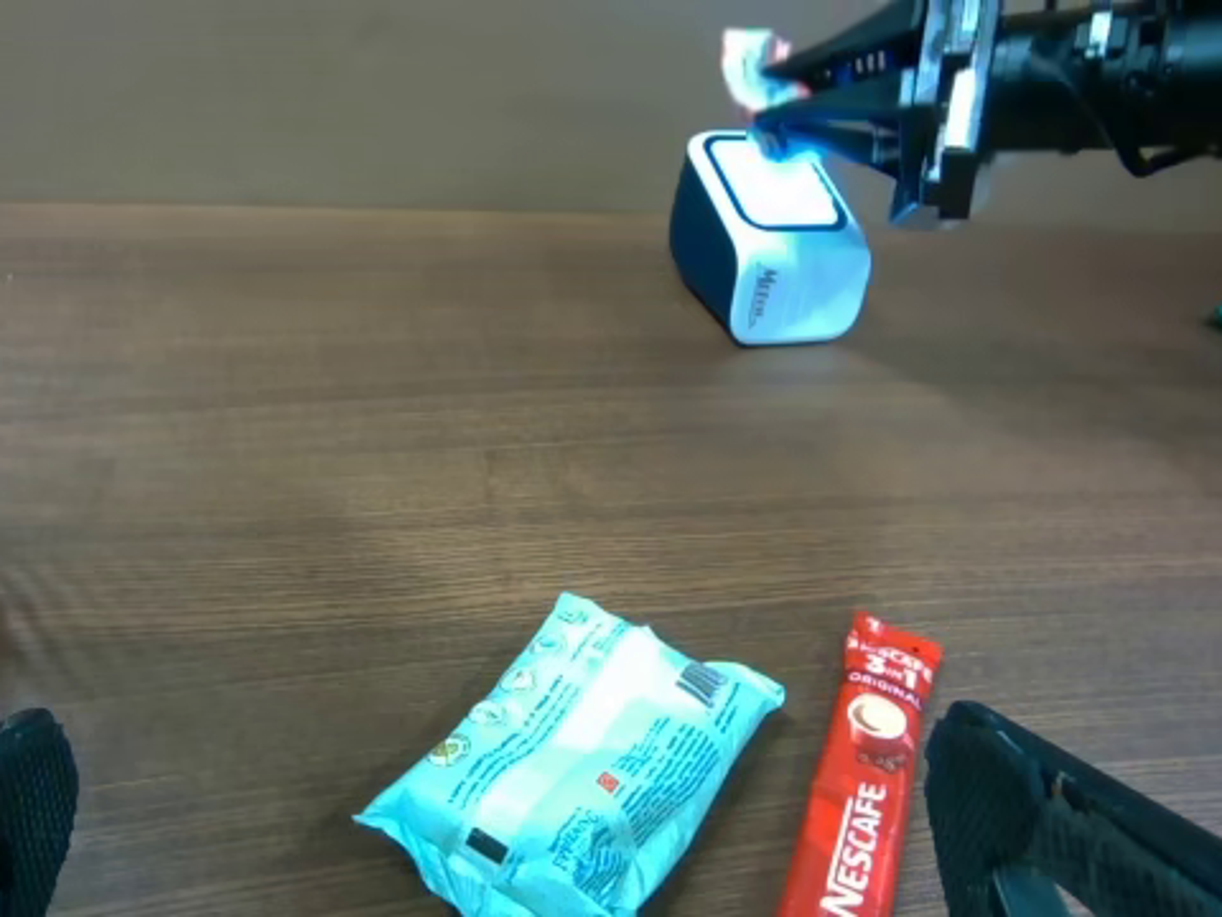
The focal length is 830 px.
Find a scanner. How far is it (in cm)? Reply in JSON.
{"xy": [780, 243], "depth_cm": 46.1}
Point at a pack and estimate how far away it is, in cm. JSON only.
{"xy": [754, 59], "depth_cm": 42.2}
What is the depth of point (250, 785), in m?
0.25
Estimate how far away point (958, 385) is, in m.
0.48
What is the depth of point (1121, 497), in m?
0.41
